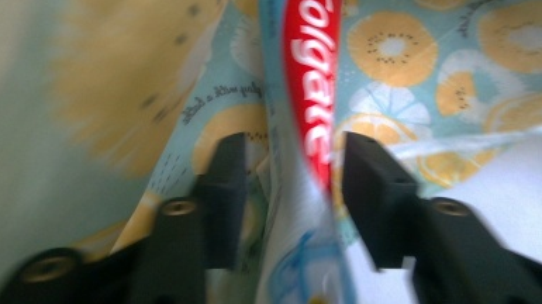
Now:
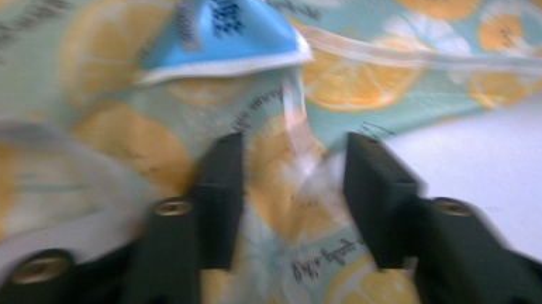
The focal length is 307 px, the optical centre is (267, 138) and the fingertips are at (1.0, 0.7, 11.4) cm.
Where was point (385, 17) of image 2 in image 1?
[351, 93]
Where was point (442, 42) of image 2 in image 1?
[405, 113]
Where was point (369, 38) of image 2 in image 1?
[338, 120]
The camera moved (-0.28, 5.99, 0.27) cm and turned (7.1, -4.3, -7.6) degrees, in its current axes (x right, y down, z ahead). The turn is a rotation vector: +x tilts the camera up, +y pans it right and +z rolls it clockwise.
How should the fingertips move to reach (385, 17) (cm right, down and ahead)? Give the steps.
Match in image 1: (351, 93)
Lens distortion: small
Corrected for the turn = (351, 93) rotated by (-7.1, 4.3, 7.6) degrees = (378, 144)
Parallax in y = 144 - 17 = 127 px
Pixels from centre = 144 - 138 = 6 px
Depth = (focal length * move down - pixels from centre * move ahead) / parallax = (307 * 5.99 - 6 * 0.27) / 127 = (1838.93 - 1.62) / 127 = 1837.31 / 127 = 14.5 cm
Right of the camera = (x - centre x) * depth / focal length = (385 - 267) * 14.5 / 307 = 5.6 cm
Down from the camera = (y - centre y) * depth / focal length = (17 - 138) * 14.5 / 307 = -5.7 cm
Offset = (right, down, depth) - fingertips = (5.6, -5.7, 14.5) - (1.0, 0.7, 11.4) = (4.6, -6.4, 3.1) cm
Would the fingertips close on that exact spot? no
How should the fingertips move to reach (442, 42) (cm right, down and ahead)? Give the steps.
Match in image 1: (405, 113)
Lens distortion: small
Corrected for the turn = (405, 113) rotated by (-7.1, 4.3, 7.6) degrees = (434, 172)
Parallax in y = 172 - 42 = 130 px
Pixels from centre = 172 - 138 = 34 px
Depth = (focal length * move down - pixels from centre * move ahead) / parallax = (307 * 5.99 - 34 * 0.27) / 130 = (1838.93 - 9.18) / 130 = 1829.75 / 130 = 14.1 cm
Right of the camera = (x - centre x) * depth / focal length = (442 - 267) * 14.1 / 307 = 8.0 cm
Down from the camera = (y - centre y) * depth / focal length = (42 - 138) * 14.1 / 307 = -4.4 cm
Offset = (right, down, depth) - fingertips = (8.0, -4.4, 14.1) - (1.0, 0.7, 11.4) = (7.0, -5.1, 2.7) cm
Would the fingertips close on that exact spot? no
